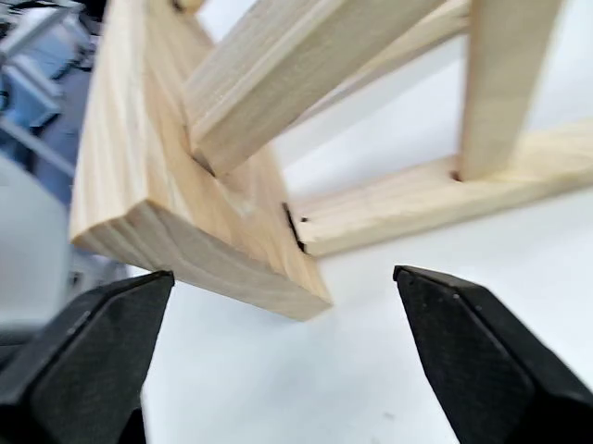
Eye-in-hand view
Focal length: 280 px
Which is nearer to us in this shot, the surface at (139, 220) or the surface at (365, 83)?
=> surface at (139, 220)
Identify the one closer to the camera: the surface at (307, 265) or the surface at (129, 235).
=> surface at (129, 235)
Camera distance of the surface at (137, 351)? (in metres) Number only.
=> 0.076
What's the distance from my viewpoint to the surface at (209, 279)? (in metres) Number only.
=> 0.107
